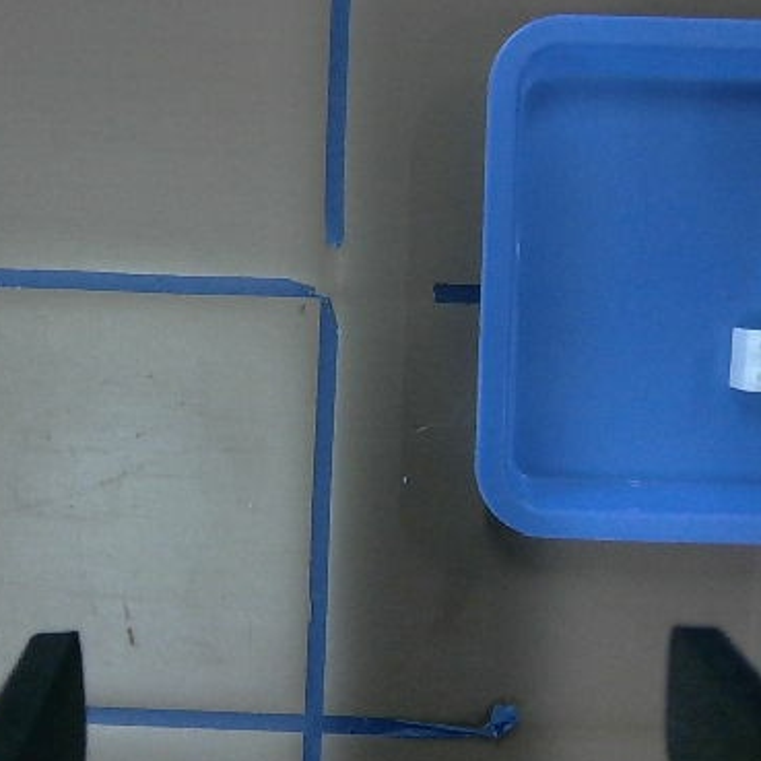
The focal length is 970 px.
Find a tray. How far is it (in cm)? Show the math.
Location: (495, 314)
Opposite edges: (716, 543), (729, 22)
Size in the image = √((729 - 716)² + (543 - 22)²) = 521 px
Real size ≈ 25.4 cm
Distance = focal length · real size / size in the image = 970 · 25.4 / 521 = 47.3 cm
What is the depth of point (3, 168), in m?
0.509
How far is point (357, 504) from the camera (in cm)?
52.7
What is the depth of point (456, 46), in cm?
49.9
